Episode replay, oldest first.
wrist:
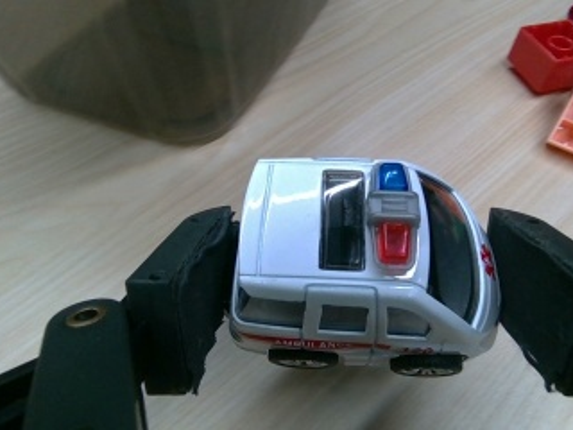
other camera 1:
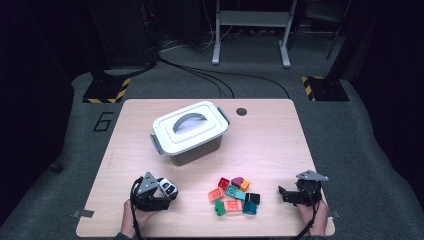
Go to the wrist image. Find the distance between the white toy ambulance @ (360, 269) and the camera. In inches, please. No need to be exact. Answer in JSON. {"estimate_in": 3}
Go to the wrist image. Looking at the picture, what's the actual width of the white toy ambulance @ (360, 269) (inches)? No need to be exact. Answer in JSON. {"estimate_in": 2}
